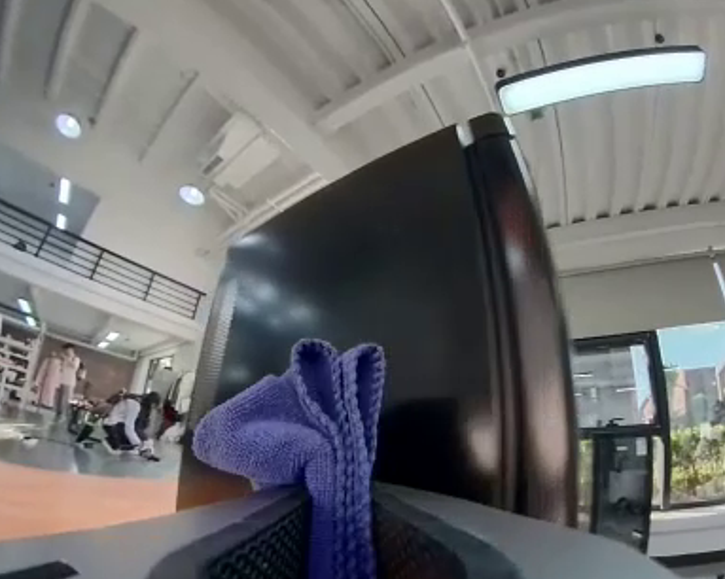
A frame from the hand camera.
How far from the camera would you say the point at [197, 409] is?
Answer: 28 cm
Distance to the point at [156, 303] exceeds distance to the point at [269, 144] by how much?
Answer: 83 cm
Say whether the point at [307, 186] is located less than 400 cm from the camera that shot this.
Answer: no
What's the range from the camera to the point at [449, 203]?
Answer: 19 cm
The point at [135, 498] — depth?
Answer: 46 cm
How far away from the viewer does the point at [256, 99] sit?
Answer: 151 cm
How much is the distance from the point at [449, 203] to the point at [269, 144]?
Answer: 552 cm
